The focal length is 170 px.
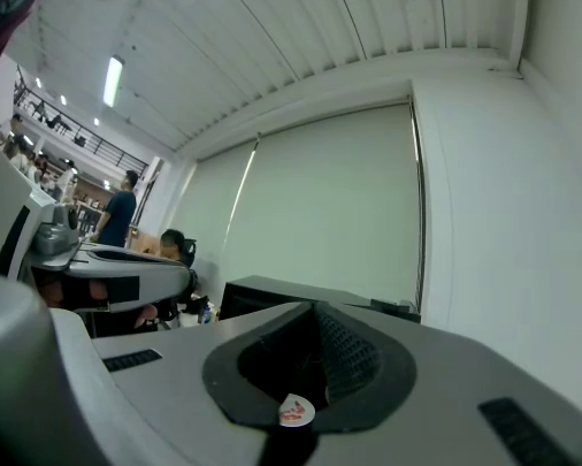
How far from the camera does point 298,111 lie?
166.0 centimetres

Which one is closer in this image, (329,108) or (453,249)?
(453,249)

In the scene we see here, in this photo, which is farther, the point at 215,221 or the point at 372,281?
the point at 215,221

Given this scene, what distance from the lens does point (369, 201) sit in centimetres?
117.6

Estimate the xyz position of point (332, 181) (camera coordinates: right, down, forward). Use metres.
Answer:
(0.353, -0.439, 1.396)

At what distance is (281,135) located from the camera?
77.57 inches

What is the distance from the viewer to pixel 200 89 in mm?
1838

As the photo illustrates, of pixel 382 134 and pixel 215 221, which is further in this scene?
pixel 215 221

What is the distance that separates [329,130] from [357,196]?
868 millimetres

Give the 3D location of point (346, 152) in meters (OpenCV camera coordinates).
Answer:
(0.494, -0.724, 1.401)

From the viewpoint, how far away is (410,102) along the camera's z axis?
111.8cm

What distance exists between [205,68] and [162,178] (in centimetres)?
291.0

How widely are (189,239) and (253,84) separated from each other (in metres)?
1.992

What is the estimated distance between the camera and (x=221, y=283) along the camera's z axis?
175.4cm

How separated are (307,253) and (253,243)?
0.592 m

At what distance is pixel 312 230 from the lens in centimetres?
136.9

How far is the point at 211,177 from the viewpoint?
101.55 inches

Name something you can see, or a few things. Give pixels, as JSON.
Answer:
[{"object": "plate", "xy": [297, 411]}]
